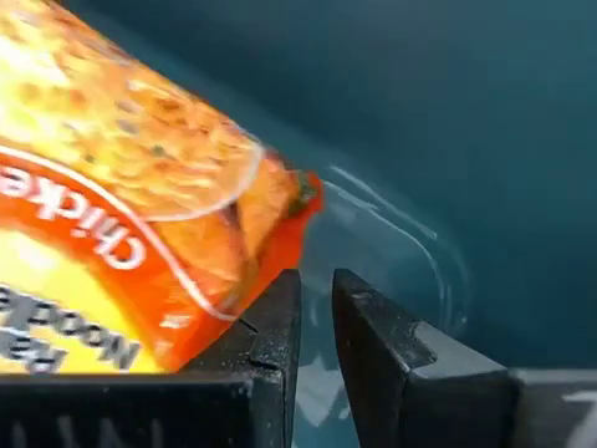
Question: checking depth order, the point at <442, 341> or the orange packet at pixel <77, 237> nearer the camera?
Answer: The point at <442, 341>.

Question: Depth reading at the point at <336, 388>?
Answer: 15.5 cm.

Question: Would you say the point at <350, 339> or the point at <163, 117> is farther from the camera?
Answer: The point at <163, 117>.

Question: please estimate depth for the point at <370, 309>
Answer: 8.2 cm.

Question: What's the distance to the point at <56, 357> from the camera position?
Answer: 10.0 cm.

